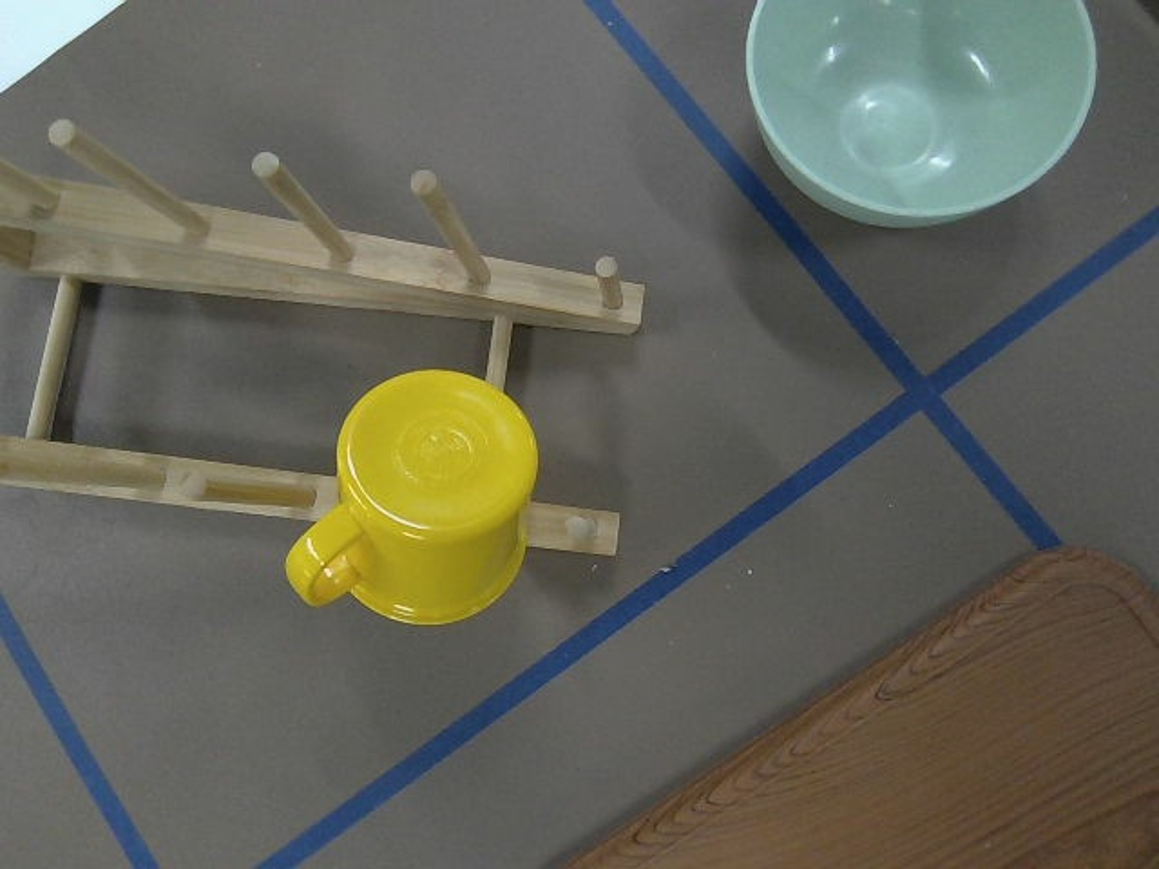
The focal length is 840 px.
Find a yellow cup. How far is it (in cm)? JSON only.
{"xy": [424, 534], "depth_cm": 26.3}
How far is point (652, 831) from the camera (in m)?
0.342
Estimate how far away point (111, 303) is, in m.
0.405
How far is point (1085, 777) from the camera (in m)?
0.326
